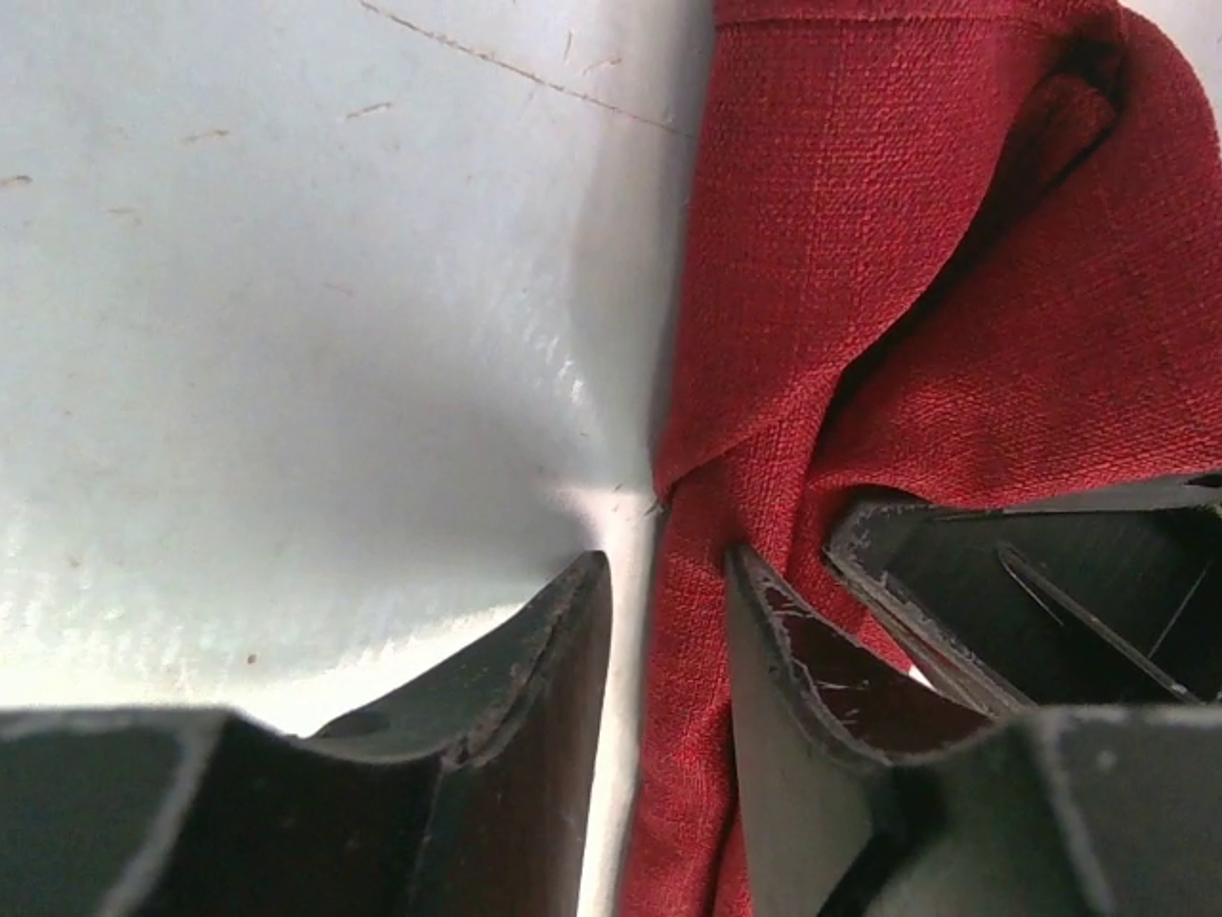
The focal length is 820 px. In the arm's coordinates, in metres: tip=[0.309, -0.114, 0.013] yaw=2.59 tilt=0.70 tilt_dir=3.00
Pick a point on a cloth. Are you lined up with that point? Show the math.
Cloth: pixel (957, 153)
Going straight down, the gripper lands at: (652, 559)
Offset right in the image: about 0.035 m
Offset up in the image: about 0.071 m
Image right, in the arm's axes = (cos(yaw), sin(yaw)) = (cos(2.59), sin(2.59)) = (-0.852, 0.524)
Image up, in the arm's axes = (-sin(yaw), cos(yaw)) = (-0.524, -0.852)
Move = offset right * image right + offset up * image up = 0.035 * (-0.852, 0.524) + 0.071 * (-0.524, -0.852) = (-0.067, -0.042) m
New position = tip + move = (0.309, -0.114) + (-0.067, -0.042) = (0.242, -0.156) m
Length of the move = sqrt((-0.067)^2 + (-0.042)^2) = 0.079 m
Lined up (within 0.02 m)? 0.079 >= 0.02, so no
